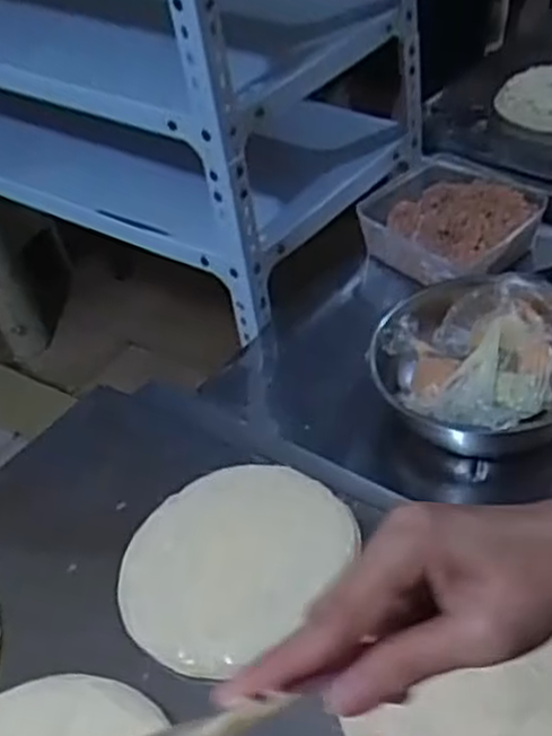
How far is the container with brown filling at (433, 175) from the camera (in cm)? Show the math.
Endpoints: (356, 210), (545, 210)
True size ≈ 25.5 cm
Size in pixels = 545 − 356 = 189 px
Focal length ≈ 850 px
Depth = focal length × true size / size in pixels = 850 × 25.5 / 189 = 114.7 cm
